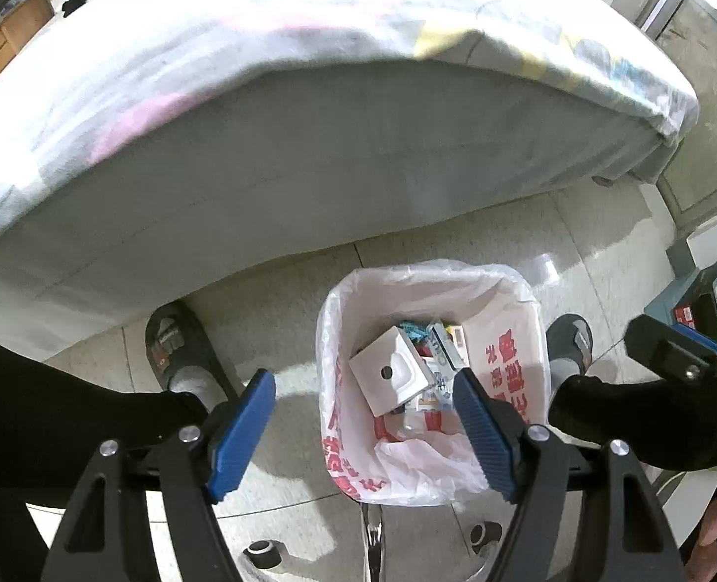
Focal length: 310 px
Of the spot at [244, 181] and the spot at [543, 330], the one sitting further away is the spot at [543, 330].
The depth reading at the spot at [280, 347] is 48.3 centimetres.
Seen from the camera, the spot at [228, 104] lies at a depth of 10.0 centimetres.
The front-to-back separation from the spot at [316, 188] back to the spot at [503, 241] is 36.0 centimetres.
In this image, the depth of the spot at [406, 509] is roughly 41.7 centimetres.
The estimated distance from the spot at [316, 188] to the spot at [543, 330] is 26.9 centimetres.
